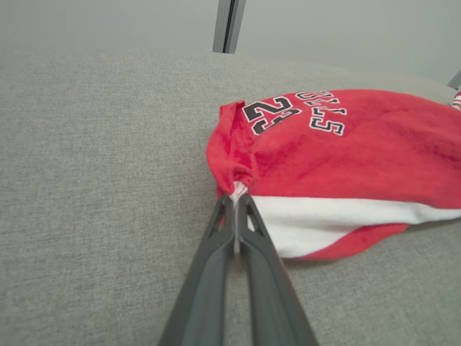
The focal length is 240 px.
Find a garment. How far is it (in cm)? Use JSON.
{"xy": [357, 164], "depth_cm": 14.6}
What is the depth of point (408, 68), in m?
0.874
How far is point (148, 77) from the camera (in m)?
0.237
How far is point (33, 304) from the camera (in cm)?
9.9
